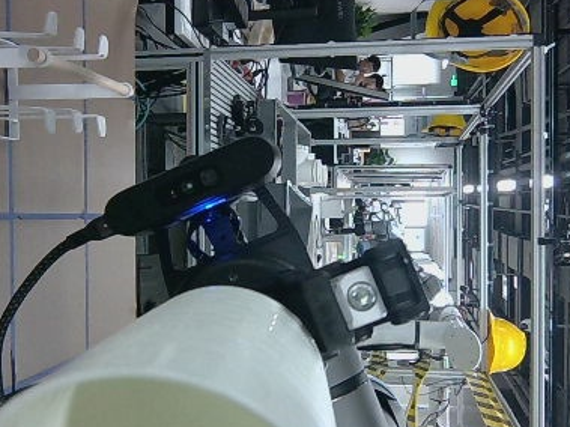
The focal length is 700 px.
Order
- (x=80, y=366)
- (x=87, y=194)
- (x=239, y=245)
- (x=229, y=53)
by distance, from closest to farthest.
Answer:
(x=80, y=366) < (x=239, y=245) < (x=87, y=194) < (x=229, y=53)

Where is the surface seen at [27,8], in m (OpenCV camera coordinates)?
(-0.372, -0.297, 1.014)

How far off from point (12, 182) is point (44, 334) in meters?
0.24

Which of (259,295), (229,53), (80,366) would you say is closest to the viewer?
(80,366)

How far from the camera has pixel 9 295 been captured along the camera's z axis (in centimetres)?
95.8

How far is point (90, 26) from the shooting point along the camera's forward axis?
4.014 feet

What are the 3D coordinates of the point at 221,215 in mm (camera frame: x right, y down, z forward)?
(-30, 1, 331)

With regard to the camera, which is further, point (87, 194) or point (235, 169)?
point (87, 194)

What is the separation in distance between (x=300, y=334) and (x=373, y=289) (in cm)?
2.9

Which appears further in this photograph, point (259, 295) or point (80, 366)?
point (259, 295)

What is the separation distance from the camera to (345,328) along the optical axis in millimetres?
231

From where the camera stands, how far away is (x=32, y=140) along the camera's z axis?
1020 millimetres

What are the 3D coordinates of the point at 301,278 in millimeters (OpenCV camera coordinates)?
(6, 24, 252)

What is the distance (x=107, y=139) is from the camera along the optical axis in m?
1.29

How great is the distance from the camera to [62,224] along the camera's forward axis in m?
1.11

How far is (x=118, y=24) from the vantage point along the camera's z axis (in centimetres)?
134.6

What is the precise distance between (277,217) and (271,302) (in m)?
0.11

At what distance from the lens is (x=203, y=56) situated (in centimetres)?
206.2

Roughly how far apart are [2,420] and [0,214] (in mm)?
856

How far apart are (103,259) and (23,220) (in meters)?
0.28

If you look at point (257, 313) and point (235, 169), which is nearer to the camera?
point (257, 313)

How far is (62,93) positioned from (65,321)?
0.38 meters

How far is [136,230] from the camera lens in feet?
1.08
